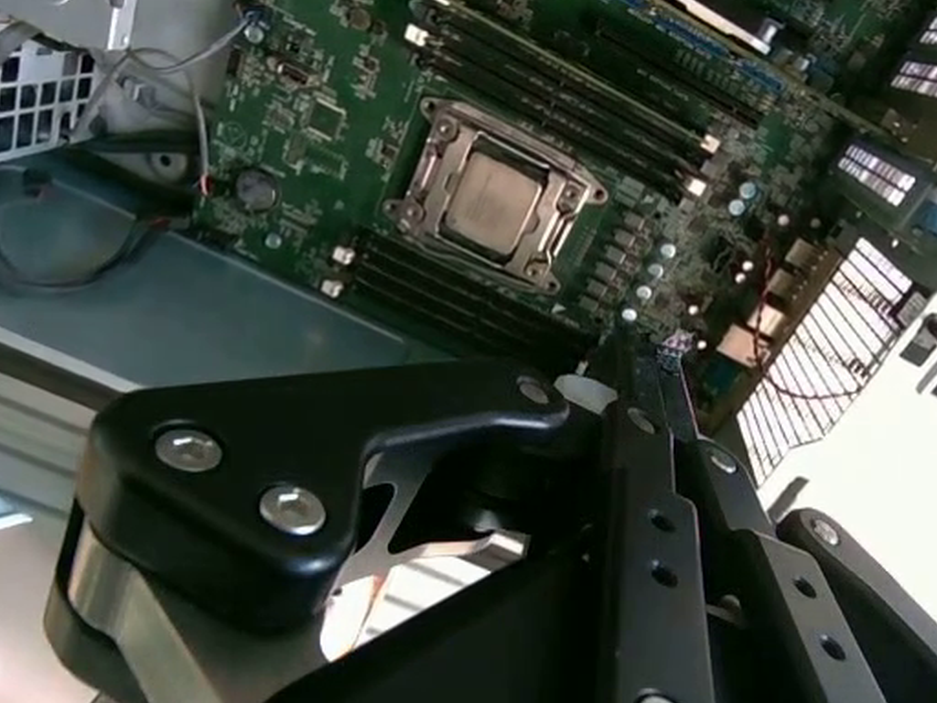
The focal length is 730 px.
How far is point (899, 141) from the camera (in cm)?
29.4
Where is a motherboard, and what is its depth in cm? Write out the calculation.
Location: (507, 169)
Endpoints: (227, 74), (816, 199)
Size in the image = √((816 - 227)² + (199 - 74)²) = 602 px
Physical size ≈ 30.1 cm
Distance = focal length · physical size / size in the image = 730 · 30.1 / 602 = 36.5 cm
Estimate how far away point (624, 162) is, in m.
0.365
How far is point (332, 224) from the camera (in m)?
0.389
